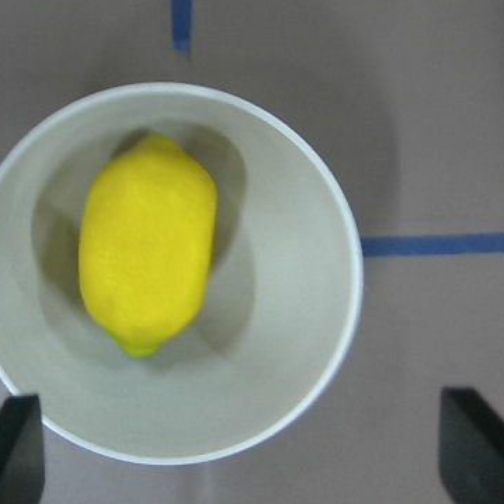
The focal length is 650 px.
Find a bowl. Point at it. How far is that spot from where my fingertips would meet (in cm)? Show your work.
Where the fingertips would meet: pixel (236, 406), depth ≈ 16.0 cm
Bowl: pixel (264, 346), depth ≈ 30.0 cm
Forward = object depth - fingertip depth = 30.0 - 16.0 = 14.0 cm
Right of the fingertips ≈ 2.3 cm
Down from the fingertips ≈ 2.3 cm
Straight-line distance = √(forward² + right² + down²) = √(14.0² + 2.3² + 2.3²) = 14.4 cm
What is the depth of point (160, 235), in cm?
26.2
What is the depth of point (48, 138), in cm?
25.0
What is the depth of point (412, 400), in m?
0.324
